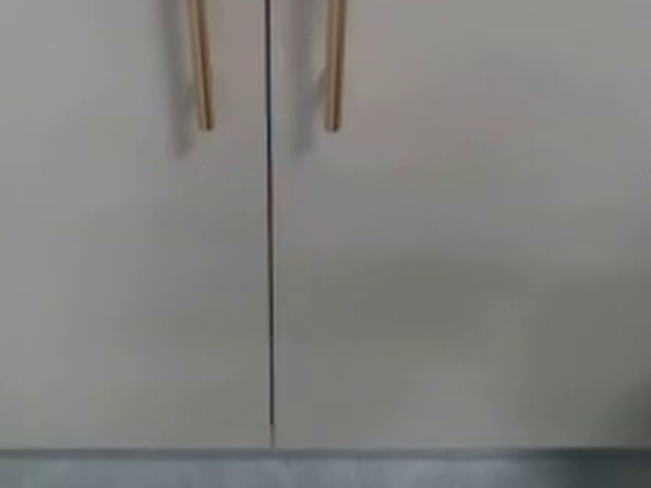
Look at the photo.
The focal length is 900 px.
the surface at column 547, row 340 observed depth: 822 mm.
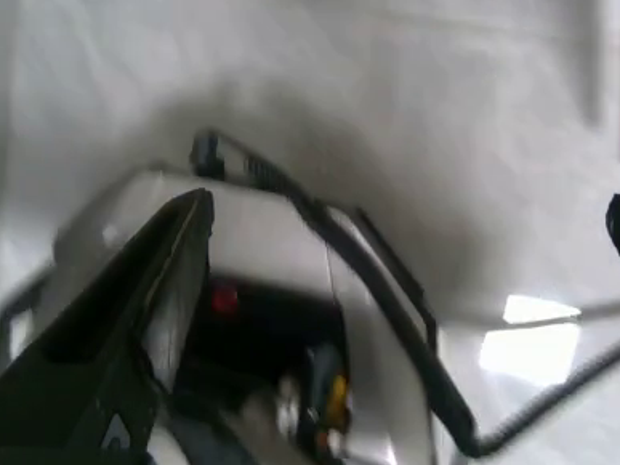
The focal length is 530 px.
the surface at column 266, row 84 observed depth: 809 mm.
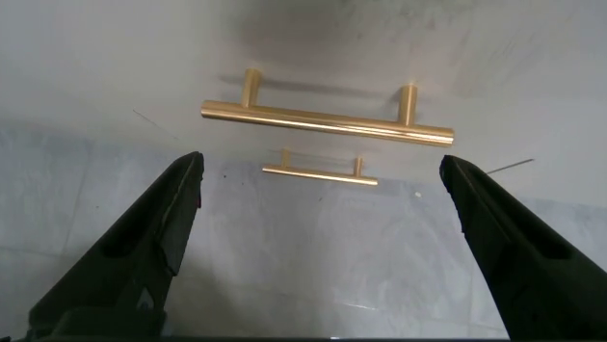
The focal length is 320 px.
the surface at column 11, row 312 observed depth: 612 mm.
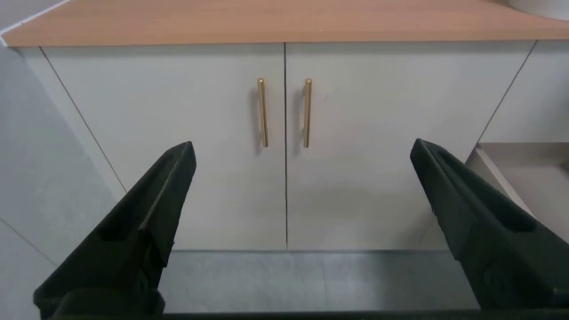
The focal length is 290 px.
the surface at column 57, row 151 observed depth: 572 mm.
